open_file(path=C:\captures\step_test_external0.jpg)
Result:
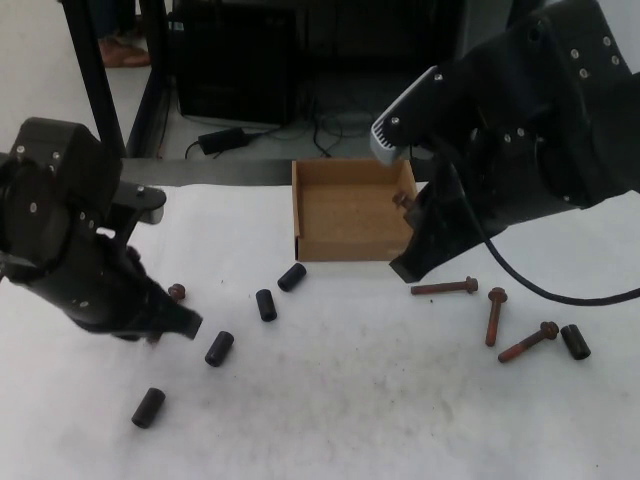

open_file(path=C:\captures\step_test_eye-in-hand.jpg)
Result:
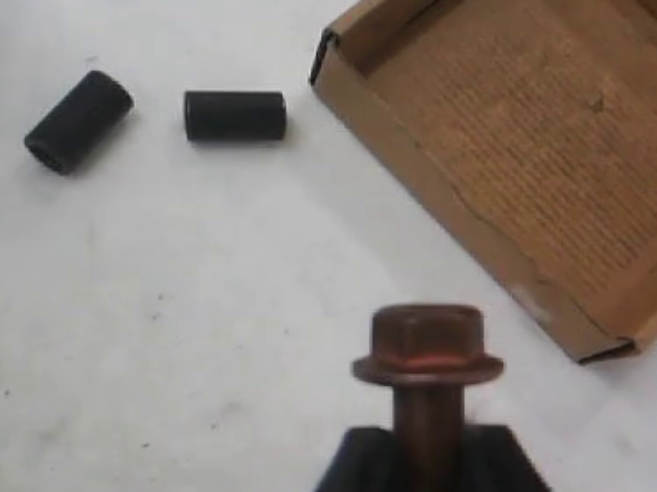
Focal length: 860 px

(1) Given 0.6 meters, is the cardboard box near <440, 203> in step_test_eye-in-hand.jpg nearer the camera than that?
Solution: yes
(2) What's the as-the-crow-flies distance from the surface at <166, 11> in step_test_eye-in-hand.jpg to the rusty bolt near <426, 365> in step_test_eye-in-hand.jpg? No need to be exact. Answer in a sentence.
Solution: I get 0.26 meters.
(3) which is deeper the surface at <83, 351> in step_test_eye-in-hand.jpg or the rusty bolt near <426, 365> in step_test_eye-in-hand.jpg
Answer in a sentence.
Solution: The more distant is the surface at <83, 351> in step_test_eye-in-hand.jpg.
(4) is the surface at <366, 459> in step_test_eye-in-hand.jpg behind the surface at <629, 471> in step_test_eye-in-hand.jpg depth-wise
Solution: no
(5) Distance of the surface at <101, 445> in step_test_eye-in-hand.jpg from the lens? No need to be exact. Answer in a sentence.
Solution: It's roughly 0.28 meters from the lens.
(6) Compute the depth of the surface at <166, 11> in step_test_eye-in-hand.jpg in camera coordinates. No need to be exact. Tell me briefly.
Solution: Close to 0.33 meters.
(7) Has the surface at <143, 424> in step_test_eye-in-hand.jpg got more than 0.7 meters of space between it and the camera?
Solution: no
